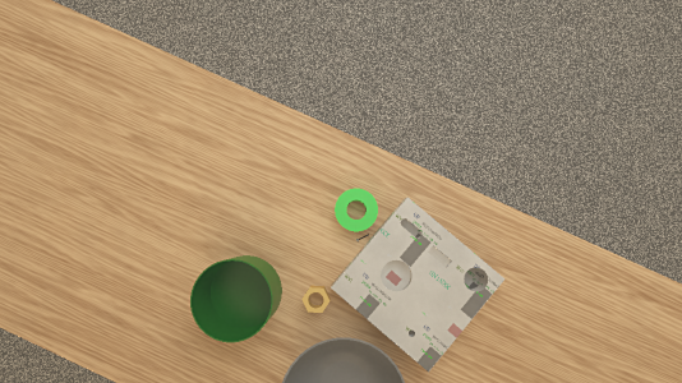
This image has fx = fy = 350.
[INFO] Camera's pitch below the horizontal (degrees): 84 deg
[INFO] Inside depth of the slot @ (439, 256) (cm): 0.6 centimeters
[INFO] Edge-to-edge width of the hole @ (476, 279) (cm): 3.7 centimeters
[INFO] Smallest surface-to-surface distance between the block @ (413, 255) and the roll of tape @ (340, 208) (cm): 1.3 centimeters
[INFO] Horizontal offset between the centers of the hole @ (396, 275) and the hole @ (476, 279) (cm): 12.3 centimeters
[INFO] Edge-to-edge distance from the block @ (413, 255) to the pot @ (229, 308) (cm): 8.1 centimeters
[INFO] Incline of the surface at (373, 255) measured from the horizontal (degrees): 0 deg
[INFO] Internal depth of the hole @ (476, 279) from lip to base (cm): 3.3 centimeters
